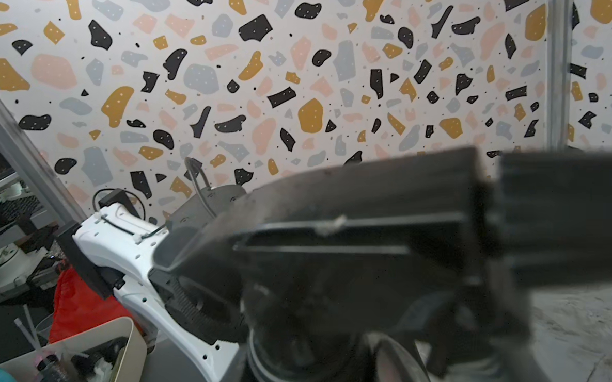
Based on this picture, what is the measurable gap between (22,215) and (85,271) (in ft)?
1.35

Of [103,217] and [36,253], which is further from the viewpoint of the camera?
[36,253]

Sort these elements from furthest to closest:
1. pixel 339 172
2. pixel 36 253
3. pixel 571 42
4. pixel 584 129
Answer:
pixel 36 253 > pixel 584 129 > pixel 571 42 > pixel 339 172

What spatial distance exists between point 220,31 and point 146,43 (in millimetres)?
124

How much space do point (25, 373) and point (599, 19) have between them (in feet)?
4.20

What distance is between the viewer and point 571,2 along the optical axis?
2.120ft

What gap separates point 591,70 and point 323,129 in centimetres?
55.1

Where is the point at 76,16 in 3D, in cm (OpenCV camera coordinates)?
(-36.1, -25.8, 54.0)

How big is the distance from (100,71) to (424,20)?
23.33 inches

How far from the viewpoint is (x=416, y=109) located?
0.73 metres

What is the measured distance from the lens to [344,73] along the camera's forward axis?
66.7 centimetres

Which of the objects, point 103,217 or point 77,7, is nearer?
point 103,217

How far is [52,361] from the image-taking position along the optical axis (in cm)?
69.5

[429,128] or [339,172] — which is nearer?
[339,172]

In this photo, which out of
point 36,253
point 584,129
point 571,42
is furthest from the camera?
point 36,253

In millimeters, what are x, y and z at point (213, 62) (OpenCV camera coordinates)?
(-166, -217, 611)

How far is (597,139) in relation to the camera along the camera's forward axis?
722 millimetres

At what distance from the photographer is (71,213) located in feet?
2.13

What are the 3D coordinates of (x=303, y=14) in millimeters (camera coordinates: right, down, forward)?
(-3, -299, 606)

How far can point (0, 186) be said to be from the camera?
0.68 meters

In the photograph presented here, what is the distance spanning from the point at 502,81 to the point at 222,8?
595 millimetres

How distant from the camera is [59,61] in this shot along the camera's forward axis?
1.837 feet

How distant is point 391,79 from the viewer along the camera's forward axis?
69.0 cm
